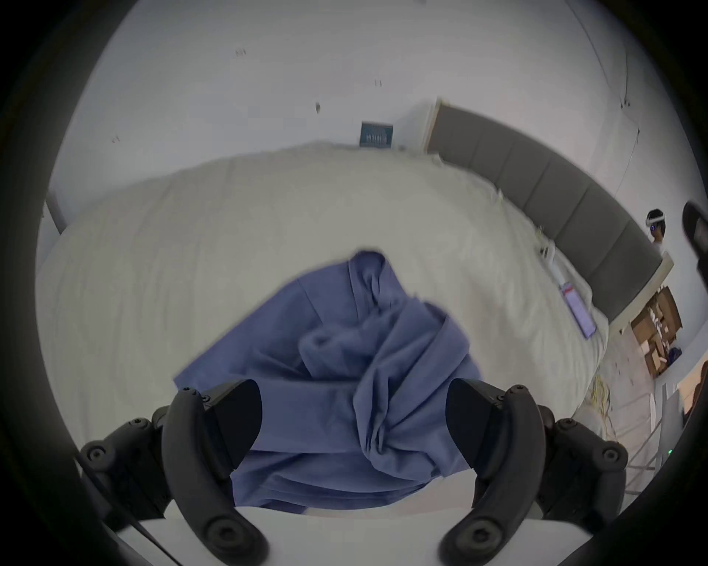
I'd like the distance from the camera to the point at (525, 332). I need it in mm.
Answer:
I'd say 291mm.
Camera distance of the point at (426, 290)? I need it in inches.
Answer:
Roughly 12.4in from the viewpoint.
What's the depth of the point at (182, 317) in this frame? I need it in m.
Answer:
Its depth is about 0.218m.
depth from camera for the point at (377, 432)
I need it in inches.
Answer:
It's 5.9in away.
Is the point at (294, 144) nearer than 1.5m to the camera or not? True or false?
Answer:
True.
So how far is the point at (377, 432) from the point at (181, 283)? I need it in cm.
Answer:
Best guess: 32.7cm.
